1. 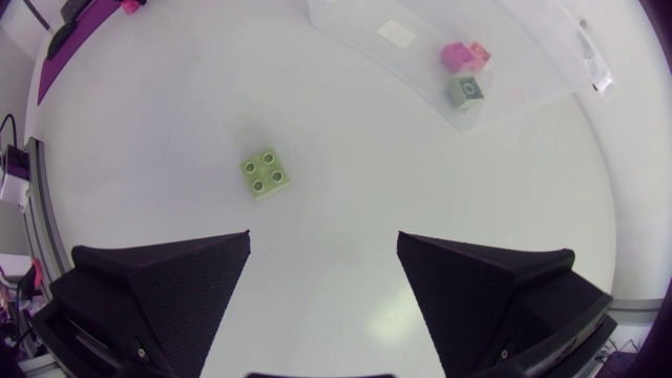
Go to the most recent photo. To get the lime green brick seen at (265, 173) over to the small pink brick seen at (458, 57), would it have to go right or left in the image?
Right
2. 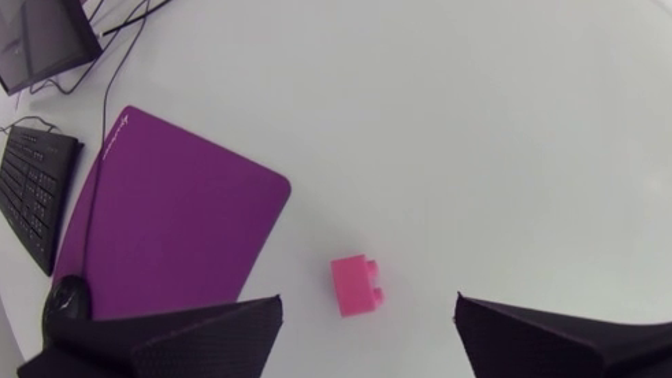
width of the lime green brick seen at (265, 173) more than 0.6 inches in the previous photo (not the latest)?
Yes
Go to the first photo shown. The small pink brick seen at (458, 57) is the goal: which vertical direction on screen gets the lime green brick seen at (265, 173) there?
Up
